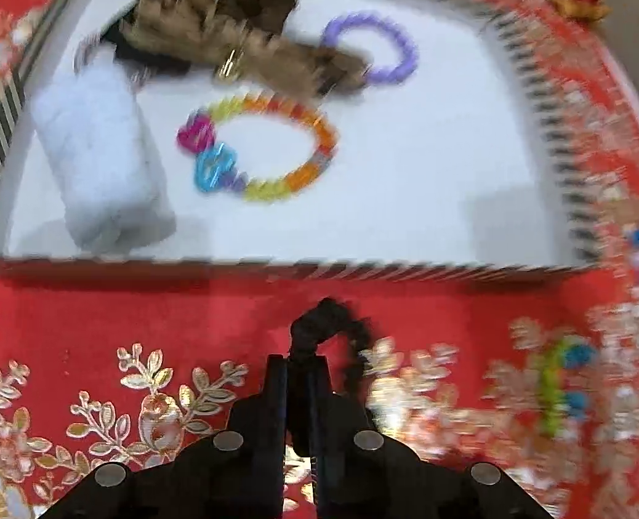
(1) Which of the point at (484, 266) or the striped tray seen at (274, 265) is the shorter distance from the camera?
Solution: Pretty sure it's the striped tray seen at (274, 265).
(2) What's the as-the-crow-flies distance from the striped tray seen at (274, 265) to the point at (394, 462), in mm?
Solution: Estimated: 81mm.
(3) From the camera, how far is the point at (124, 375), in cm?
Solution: 14.1cm.
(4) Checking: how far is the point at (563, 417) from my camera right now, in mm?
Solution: It's about 190mm away.
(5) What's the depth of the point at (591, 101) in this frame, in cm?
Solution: The depth is 31.1cm.
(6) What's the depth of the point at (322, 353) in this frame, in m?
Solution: The point at (322, 353) sits about 0.166m away.
